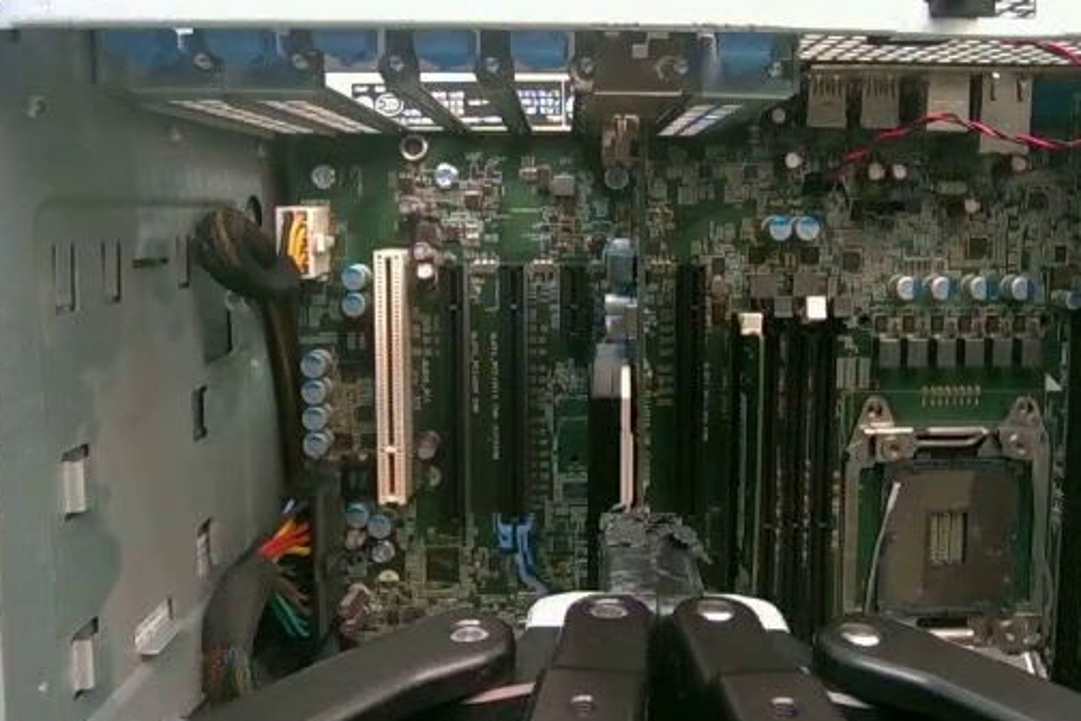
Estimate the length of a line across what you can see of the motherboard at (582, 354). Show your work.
True span ≈ 27.4 cm
Edge pixels: (301, 350), (1069, 363)
Apparent span = √((1069 − 301)² + (363 − 350)²) = 768 px
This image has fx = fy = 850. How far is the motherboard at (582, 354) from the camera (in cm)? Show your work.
Distance = focal length × true span ÷ apparent span = 850 × 27.4 ÷ 768 = 30.3 cm
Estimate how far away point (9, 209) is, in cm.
15.4
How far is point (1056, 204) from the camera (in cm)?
30.0
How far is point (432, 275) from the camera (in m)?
0.284
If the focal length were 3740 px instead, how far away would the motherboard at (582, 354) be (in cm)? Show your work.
Distance = focal length × true span ÷ apparent span = 3740 × 27.4 ÷ 768 = 133.4 cm
